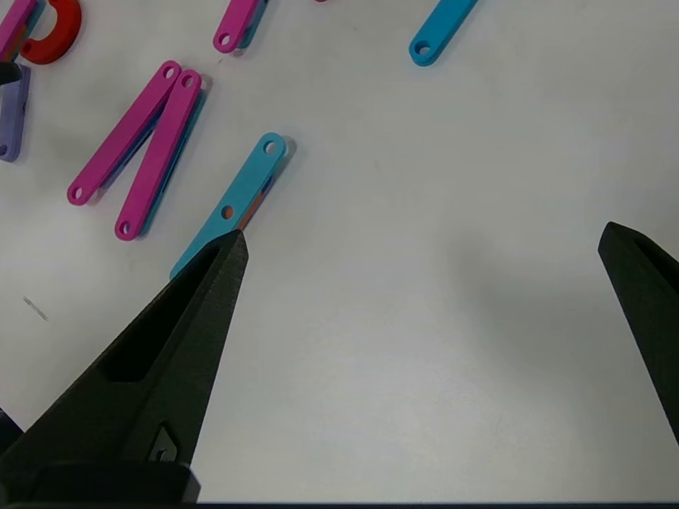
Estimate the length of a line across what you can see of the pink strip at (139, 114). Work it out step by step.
Real span ≈ 12.9 cm
Edge pixels: (72, 203), (178, 64)
Span in the image = √((178 − 72)² + (203 − 64)²) = 175 px
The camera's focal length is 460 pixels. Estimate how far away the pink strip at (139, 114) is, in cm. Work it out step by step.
Distance = focal length × real span ÷ span in the image = 460 × 12.9 ÷ 175 = 33.9 cm
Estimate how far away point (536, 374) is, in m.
0.24
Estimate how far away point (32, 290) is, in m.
0.35
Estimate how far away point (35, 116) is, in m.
0.38
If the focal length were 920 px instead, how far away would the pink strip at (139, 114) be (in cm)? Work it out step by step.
Distance = focal length × real span ÷ span in the image = 920 × 12.9 ÷ 175 = 67.8 cm
